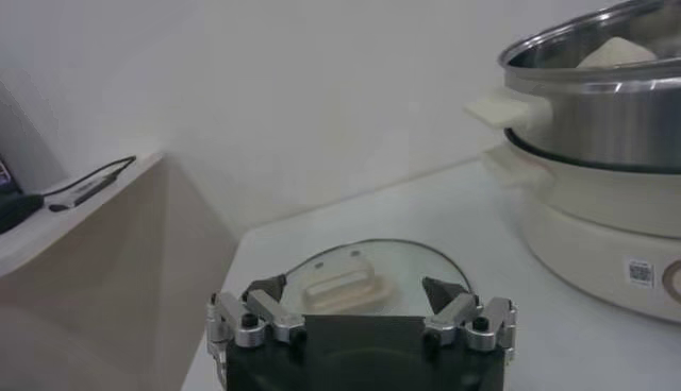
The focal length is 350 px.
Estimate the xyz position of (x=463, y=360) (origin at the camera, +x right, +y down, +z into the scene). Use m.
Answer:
(0.047, 0.063, 0.135)

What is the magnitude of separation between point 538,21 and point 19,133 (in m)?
0.908

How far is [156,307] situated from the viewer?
790 mm

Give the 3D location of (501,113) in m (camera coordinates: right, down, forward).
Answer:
(0.132, -0.070, 0.288)

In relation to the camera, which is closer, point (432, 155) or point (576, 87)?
point (576, 87)

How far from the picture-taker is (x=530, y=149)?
0.314 m

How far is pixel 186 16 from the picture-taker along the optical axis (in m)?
0.545

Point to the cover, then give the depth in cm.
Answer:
[410, 268], 44.9 cm

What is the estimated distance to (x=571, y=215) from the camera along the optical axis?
12.11 inches

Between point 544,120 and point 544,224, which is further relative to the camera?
point 544,224

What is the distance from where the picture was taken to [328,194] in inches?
26.64

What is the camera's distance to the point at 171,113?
610mm

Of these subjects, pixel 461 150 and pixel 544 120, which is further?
pixel 461 150

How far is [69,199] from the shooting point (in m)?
0.429

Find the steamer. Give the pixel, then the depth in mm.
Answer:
(607, 101), 234 mm

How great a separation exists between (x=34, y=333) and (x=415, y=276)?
925mm

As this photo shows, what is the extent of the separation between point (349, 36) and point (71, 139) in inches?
20.88

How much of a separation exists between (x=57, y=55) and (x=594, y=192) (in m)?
0.764

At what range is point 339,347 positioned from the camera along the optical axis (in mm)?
143
